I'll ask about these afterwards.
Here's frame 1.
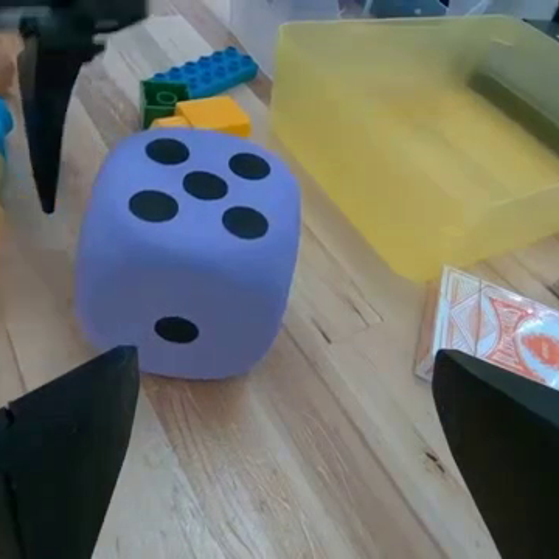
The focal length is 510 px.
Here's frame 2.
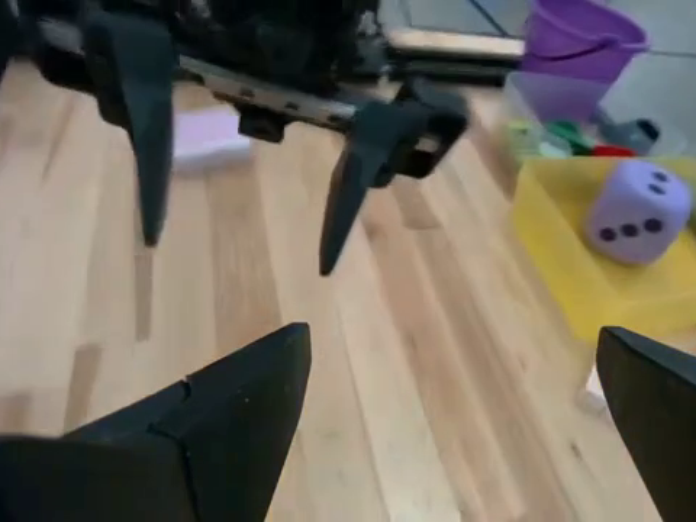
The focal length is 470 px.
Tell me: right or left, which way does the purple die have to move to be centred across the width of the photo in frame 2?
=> Left
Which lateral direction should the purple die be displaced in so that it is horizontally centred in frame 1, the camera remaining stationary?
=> Right
